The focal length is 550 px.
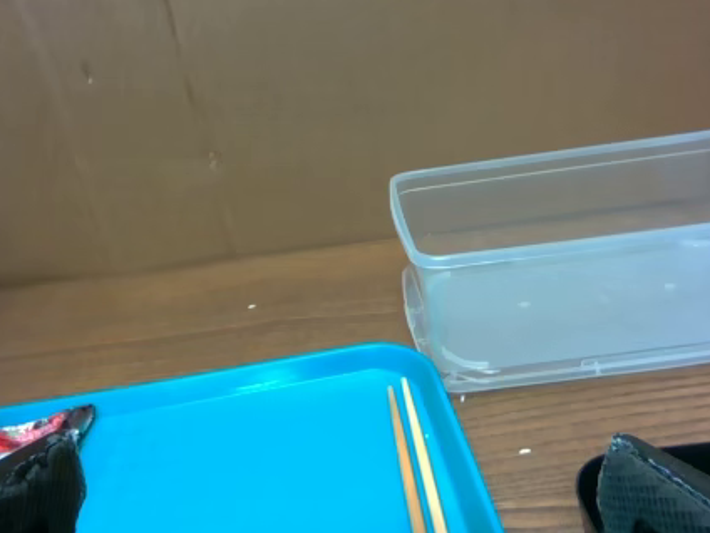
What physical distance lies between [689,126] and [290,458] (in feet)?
1.762

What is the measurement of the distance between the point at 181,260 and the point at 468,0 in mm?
422

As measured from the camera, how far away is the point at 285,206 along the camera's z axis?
619mm

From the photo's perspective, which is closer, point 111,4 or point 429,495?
point 429,495

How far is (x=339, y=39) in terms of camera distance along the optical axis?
53.4 cm

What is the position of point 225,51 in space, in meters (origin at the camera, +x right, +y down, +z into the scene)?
(-0.130, -0.215, 0.536)

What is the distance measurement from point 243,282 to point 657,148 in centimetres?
41.4

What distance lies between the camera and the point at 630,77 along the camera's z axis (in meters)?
0.559

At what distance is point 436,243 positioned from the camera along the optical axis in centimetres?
50.8

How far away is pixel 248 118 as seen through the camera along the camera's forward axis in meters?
0.569

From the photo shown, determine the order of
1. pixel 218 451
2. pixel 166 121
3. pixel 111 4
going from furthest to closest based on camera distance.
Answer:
1. pixel 166 121
2. pixel 111 4
3. pixel 218 451

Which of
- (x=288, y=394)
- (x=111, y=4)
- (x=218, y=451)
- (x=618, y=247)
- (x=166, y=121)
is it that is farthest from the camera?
(x=166, y=121)

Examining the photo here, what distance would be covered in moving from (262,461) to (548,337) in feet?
0.676

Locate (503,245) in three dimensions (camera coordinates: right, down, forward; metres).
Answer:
(0.139, -0.020, 0.514)

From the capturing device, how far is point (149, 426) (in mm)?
387

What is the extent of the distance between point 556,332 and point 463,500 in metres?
0.136

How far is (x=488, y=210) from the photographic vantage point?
497mm

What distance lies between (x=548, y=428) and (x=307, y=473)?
0.152m

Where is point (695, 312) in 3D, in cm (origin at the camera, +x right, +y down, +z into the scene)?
(22.7, 3.1, 36.7)

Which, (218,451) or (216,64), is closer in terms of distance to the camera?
(218,451)

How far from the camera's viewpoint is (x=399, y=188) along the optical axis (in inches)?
18.86

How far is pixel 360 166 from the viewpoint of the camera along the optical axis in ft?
1.961

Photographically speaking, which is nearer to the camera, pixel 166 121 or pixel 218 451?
pixel 218 451
